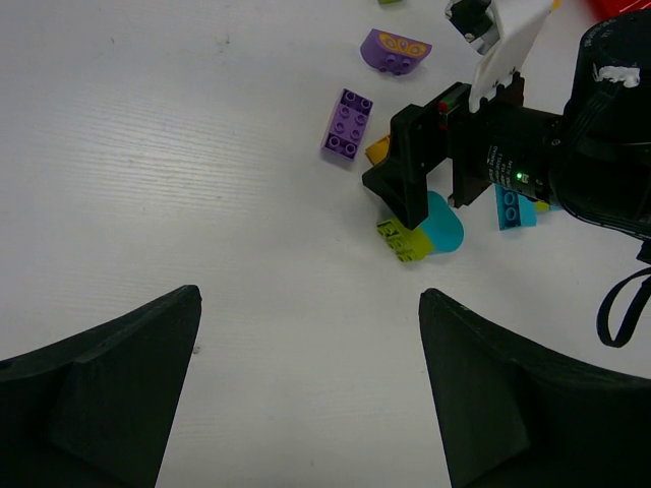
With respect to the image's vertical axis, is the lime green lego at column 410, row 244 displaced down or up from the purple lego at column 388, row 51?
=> down
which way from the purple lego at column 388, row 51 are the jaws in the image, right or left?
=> left
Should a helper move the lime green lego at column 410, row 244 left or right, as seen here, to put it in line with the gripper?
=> left
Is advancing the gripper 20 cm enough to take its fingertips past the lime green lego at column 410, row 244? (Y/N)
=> Y
